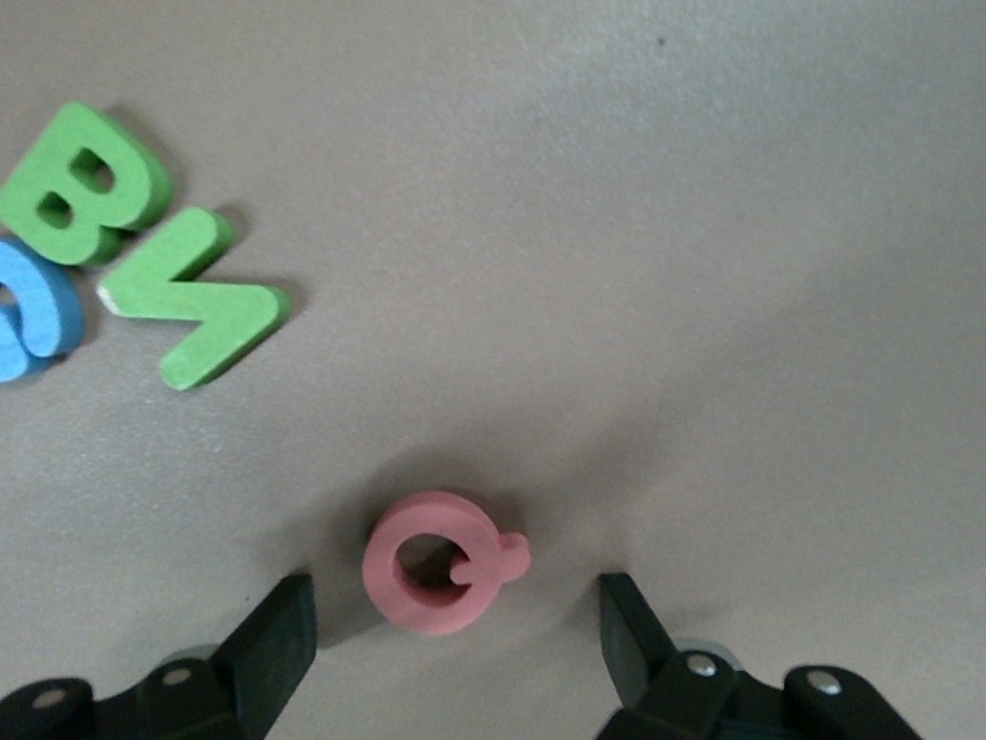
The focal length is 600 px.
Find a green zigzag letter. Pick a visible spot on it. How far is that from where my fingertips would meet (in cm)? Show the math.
Where the fingertips would meet: pixel (457, 589), depth ≈ 16.4 cm
Green zigzag letter: pixel (151, 285), depth ≈ 12.6 cm
Forward = object depth - fingertip depth = 12.6 - 16.4 = -3.8 cm
Right of the fingertips ≈ -6.3 cm
Down from the fingertips ≈ -7.8 cm
Total distance = √(forward² + right² + down²) = √((-3.8)² + (-6.3)² + (-7.8)²) = 10.7 cm
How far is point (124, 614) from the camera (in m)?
0.148
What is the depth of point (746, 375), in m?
0.136
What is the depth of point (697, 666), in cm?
10.5
